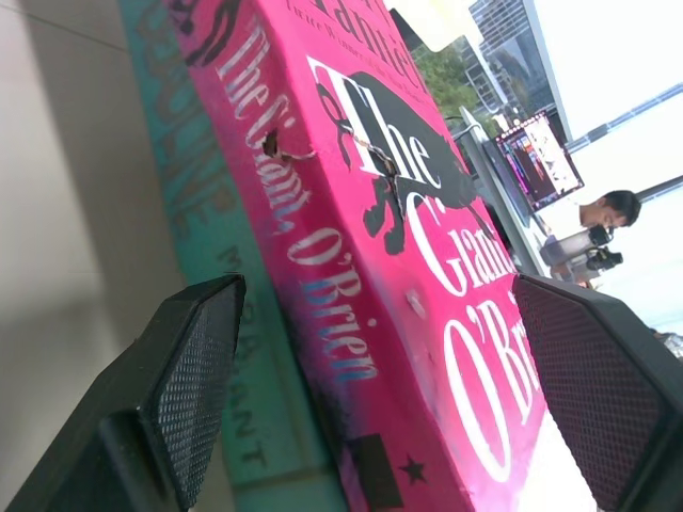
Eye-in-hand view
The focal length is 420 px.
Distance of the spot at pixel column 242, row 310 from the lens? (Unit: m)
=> 0.115 m
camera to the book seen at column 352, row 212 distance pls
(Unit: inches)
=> 3.9 in
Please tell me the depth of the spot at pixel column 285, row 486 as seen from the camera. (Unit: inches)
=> 4.1 in
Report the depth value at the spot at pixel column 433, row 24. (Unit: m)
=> 0.379 m
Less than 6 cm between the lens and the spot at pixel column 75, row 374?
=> no
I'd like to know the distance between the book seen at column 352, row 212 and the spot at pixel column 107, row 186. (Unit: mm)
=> 79 mm
